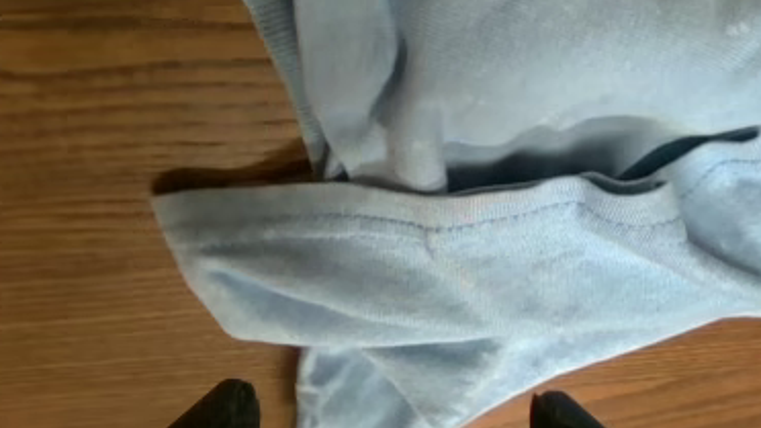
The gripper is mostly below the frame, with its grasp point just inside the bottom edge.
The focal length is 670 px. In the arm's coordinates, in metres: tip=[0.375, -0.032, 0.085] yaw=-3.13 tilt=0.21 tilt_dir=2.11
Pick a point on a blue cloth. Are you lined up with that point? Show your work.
Blue cloth: pixel (651, 138)
Spot straight below the gripper: (361, 139)
Gap right in the image ≈ 0.070 m
Gap up in the image ≈ -0.004 m
Image right, in the arm's axes = (cos(yaw), sin(yaw)) = (cos(-3.13), sin(-3.13)) = (-1.000, -0.012)
Image up, in the arm's axes = (-sin(yaw), cos(yaw)) = (0.012, -1.000)
Move = gap right × image right + gap up × image up = 0.070 × (-1.000, -0.012) + (-0.004) × (0.012, -1.000) = (-0.070, 0.003) m
Target = tip + move = (0.375, -0.032) + (-0.070, 0.003) = (0.305, -0.029) m
Distance to move = √((-0.070)² + 0.003²) = 0.070 m
Lined up (within 0.02 m)? 0.070 ≥ 0.02, so no
